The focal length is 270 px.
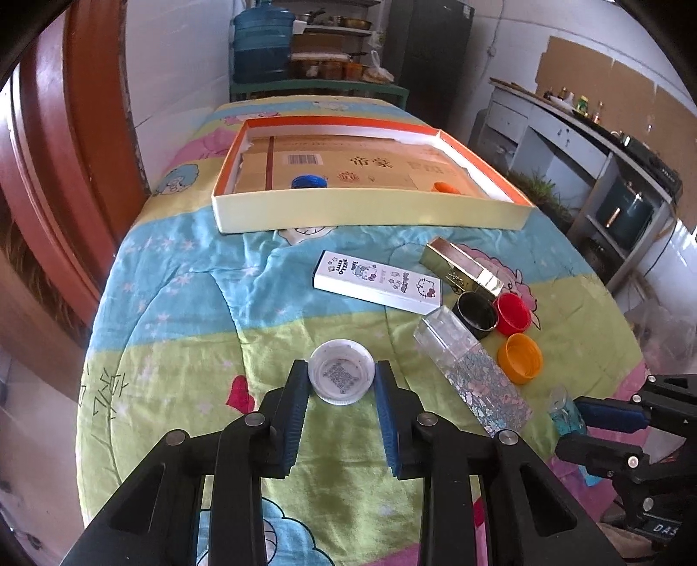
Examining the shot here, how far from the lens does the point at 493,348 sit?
0.146 meters

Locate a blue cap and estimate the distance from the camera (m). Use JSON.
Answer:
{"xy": [308, 181], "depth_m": 0.217}

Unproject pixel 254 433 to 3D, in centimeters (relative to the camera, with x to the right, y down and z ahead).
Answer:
(-2.7, 4.1, 7.2)

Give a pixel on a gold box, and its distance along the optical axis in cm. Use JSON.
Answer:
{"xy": [462, 270], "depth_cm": 16.3}

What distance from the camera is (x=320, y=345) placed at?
0.409 feet

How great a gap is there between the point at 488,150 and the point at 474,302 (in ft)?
5.656

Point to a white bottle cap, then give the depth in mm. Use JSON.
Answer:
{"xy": [341, 371], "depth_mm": 122}

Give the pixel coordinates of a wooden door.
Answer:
(65, 144)

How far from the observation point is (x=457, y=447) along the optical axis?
65 millimetres

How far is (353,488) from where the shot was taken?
0.310ft

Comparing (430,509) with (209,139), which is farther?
(209,139)

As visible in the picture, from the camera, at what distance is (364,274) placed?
0.522 feet

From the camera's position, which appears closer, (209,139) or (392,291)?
(392,291)

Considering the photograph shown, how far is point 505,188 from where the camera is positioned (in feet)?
0.832

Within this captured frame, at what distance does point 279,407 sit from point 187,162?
12.85 inches

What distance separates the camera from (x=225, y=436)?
0.226 feet

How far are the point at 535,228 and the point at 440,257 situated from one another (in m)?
0.195

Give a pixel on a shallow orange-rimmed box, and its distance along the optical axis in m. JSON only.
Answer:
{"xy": [370, 213], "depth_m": 0.196}

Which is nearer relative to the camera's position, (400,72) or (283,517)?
(283,517)

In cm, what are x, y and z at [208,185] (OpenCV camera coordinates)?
(-13.6, -11.3, 22.8)

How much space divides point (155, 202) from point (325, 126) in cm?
24.7

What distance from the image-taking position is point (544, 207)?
1022mm

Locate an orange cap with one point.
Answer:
(445, 187)
